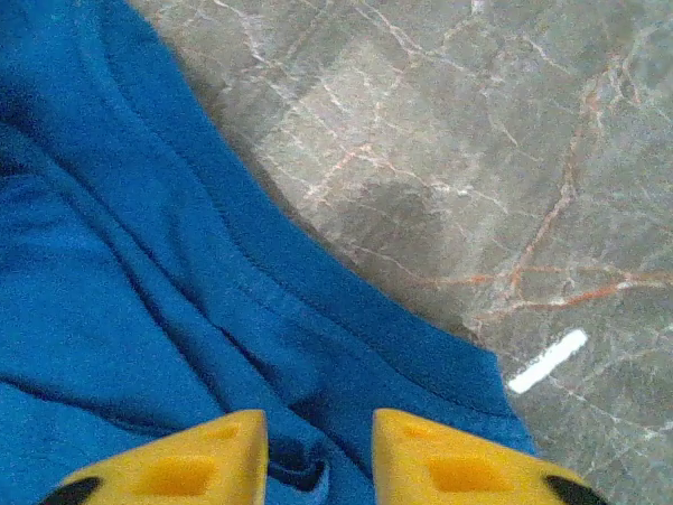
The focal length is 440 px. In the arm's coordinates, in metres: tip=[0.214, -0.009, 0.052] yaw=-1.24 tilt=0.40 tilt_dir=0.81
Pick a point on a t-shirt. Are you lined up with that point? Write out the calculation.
T-shirt: at (90, 259)
Going straight down, the gripper lands at: (344, 373)
Gap right in the image ≈ -0.079 m
Gap up in the image ≈ 0.034 m
Image right, in the arm's axes = (cos(yaw), sin(yaw)) = (cos(-1.24), sin(-1.24)) = (0.325, -0.946)
Image up, in the arm's axes = (-sin(yaw), cos(yaw)) = (0.946, 0.325)
Move = gap right × image right + gap up × image up = -0.079 × (0.325, -0.946) + 0.034 × (0.946, 0.325) = (0.006, 0.086) m
Goal = tip + move = (0.214, -0.009) + (0.006, 0.086) = (0.220, 0.077) m
Distance to move = √(0.006² + 0.086²) = 0.086 m
Lined up (within 0.02 m)? 0.086 ≥ 0.02, so no
